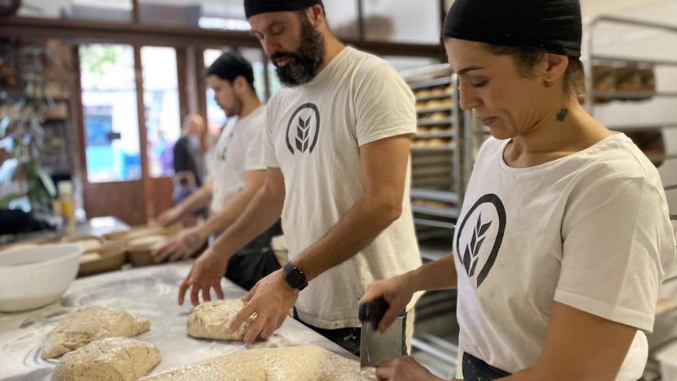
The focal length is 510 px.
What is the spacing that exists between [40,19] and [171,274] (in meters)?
2.11

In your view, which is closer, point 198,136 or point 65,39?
point 65,39

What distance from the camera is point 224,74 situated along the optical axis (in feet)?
6.99

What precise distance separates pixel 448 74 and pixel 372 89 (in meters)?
1.97

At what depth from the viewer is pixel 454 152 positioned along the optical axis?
3.02 meters

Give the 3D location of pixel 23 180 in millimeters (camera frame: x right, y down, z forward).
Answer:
(-1979, -64, 3188)

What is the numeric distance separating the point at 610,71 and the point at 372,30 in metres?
1.82

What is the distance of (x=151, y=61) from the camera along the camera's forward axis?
5.34 meters

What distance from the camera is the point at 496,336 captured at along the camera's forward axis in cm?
79

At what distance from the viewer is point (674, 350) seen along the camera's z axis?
2.24 meters

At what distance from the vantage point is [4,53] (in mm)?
3430

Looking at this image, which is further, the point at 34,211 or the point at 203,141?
the point at 203,141

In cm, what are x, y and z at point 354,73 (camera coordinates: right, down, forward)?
(4, -29, 125)

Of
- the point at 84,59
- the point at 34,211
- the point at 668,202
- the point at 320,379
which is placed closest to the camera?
the point at 668,202

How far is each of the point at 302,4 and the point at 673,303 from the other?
2445mm

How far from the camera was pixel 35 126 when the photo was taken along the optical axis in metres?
3.49

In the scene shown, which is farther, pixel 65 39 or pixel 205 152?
pixel 205 152

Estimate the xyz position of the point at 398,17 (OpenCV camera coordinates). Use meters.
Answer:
(0.48, -1.38, 4.04)

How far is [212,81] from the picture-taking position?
7.09 feet

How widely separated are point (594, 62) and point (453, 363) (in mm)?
1928

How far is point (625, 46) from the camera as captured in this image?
3.33m

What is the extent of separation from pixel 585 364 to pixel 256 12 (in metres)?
1.07

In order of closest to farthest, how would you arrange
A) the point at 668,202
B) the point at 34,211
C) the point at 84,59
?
the point at 668,202 → the point at 34,211 → the point at 84,59
